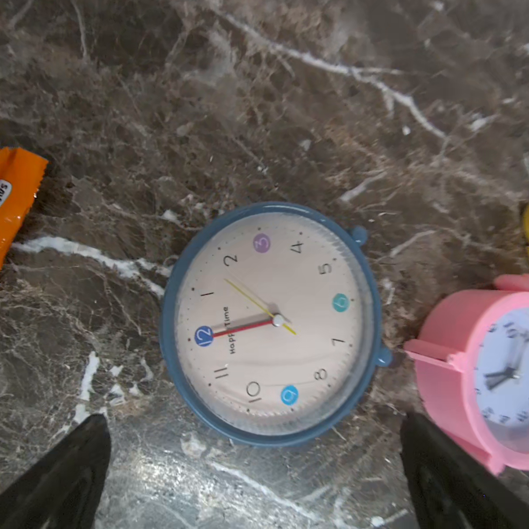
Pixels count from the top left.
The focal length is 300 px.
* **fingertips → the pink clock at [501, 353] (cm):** 19.7
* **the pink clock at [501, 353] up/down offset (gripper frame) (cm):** down by 5.3
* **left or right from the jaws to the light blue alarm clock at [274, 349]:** right
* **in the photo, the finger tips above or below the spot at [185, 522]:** above
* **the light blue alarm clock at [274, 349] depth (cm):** 16.7
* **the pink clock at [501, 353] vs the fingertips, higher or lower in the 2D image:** higher
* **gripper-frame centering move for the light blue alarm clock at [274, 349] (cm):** right by 1.1 and down by 2.8
